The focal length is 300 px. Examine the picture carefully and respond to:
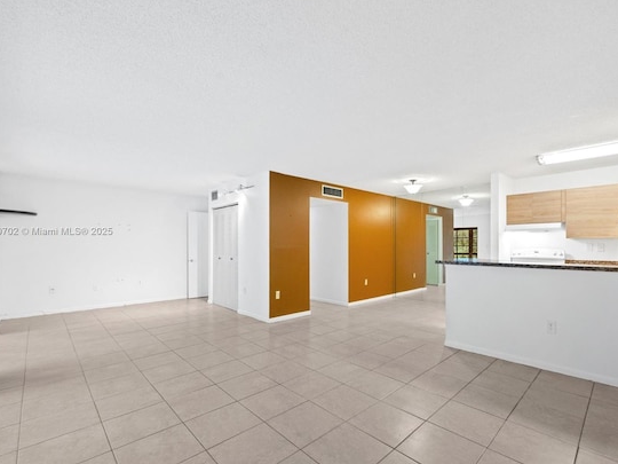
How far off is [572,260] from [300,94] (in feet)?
17.0

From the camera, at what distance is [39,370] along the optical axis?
339 centimetres

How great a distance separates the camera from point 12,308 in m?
5.78

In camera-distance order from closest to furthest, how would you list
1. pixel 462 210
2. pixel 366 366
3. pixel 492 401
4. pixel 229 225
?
pixel 492 401 → pixel 366 366 → pixel 229 225 → pixel 462 210

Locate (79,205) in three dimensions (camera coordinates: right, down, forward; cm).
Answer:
(-455, -52, 642)

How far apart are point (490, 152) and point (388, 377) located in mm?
3143

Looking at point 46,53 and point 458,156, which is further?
point 458,156

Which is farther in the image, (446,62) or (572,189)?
(572,189)

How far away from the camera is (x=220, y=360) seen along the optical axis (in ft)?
11.5

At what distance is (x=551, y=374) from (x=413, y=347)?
1408 millimetres

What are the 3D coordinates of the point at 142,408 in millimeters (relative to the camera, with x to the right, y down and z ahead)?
(-1314, 1409, 2522)

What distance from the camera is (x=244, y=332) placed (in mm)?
4558

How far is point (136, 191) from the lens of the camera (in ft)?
23.1

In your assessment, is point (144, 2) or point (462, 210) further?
point (462, 210)

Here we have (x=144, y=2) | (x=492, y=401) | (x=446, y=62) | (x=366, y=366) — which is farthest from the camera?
(x=366, y=366)

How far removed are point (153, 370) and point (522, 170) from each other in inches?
228

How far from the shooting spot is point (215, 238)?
6829mm

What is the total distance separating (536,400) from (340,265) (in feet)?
14.1

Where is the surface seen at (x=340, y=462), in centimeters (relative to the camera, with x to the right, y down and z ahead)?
(20, 137, 178)

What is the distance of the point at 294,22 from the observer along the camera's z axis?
1.65 m

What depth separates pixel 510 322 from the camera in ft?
10.6

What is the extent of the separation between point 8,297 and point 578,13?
8269 millimetres

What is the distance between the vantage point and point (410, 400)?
8.03 feet
